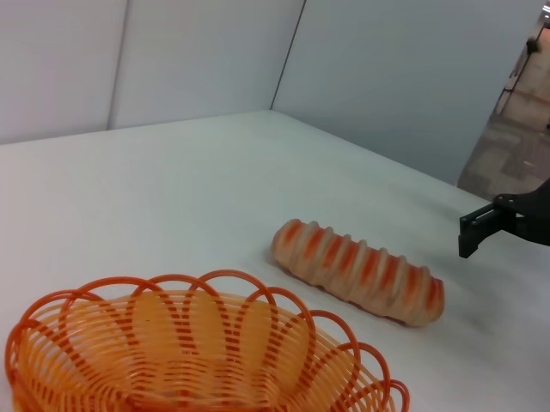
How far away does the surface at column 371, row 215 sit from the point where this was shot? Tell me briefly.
Depth: 594 mm.
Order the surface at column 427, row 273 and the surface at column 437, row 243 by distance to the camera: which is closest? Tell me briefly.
The surface at column 427, row 273, it seems.
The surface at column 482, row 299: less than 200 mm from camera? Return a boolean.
False
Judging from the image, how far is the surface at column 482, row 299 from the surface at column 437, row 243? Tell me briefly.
That's roughly 104 mm.
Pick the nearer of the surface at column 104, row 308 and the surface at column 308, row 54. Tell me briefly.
Going with the surface at column 104, row 308.
